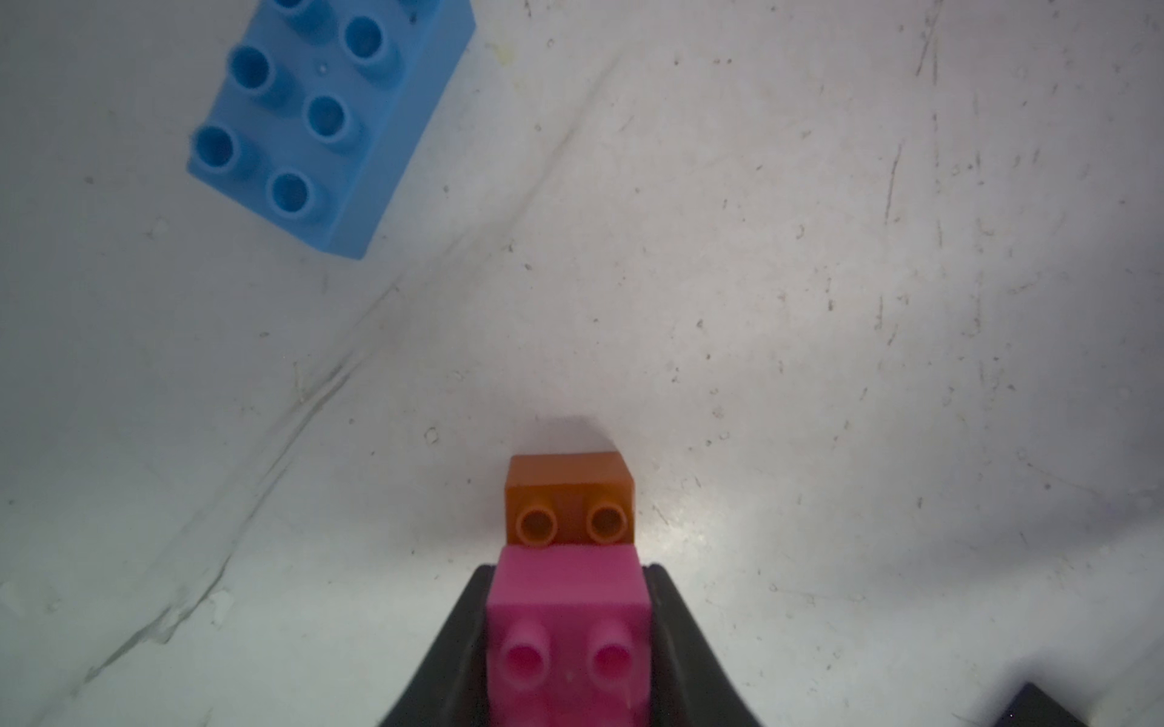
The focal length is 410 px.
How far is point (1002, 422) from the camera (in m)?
0.124
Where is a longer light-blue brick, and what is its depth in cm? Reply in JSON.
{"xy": [328, 119], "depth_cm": 8.4}
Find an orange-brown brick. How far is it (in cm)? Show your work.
Position in the image: (568, 496)
Edge pixels: (504, 501), (634, 497)
Size in the image = √((634 − 504)² + (501 − 497)²) = 130 px
Physical size ≈ 3.0 cm
Distance = focal length × physical size ÷ size in the image = 410 × 3.0 ÷ 130 = 9.5 cm
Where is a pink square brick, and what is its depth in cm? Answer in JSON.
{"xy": [568, 635], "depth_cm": 7.6}
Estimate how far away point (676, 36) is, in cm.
10.5
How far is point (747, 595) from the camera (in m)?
0.126
